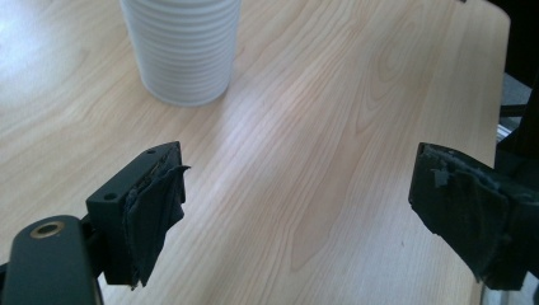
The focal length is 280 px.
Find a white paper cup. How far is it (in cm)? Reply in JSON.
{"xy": [182, 31], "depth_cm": 15.3}
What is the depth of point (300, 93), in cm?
24.4
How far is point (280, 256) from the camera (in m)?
0.175
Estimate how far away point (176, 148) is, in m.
0.092
